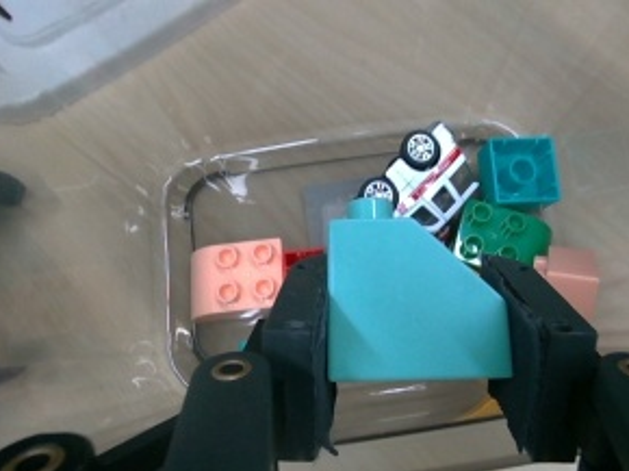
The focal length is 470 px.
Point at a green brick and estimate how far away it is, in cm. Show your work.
Position in the image: (499, 231)
Edges: (458, 227), (550, 242)
Size in the image = √((550 − 458)² + (242 − 227)²) = 93 px
True size ≈ 4.5 cm
Depth = focal length × true size ÷ size in the image = 470 × 4.5 ÷ 93 = 22.7 cm
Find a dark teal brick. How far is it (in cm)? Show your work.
Position in the image: (519, 172)
Edges: (481, 174), (556, 169)
Size in the image = √((556 − 481)² + (174 − 169)²) = 75 px
True size ≈ 3.6 cm
Depth = focal length × true size ÷ size in the image = 470 × 3.6 ÷ 75 = 22.6 cm
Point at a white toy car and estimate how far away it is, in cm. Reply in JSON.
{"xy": [428, 179], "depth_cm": 20.3}
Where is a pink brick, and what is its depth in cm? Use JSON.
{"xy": [237, 276], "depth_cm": 21.2}
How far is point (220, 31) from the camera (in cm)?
27.2
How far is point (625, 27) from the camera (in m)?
0.273
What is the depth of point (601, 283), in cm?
23.6
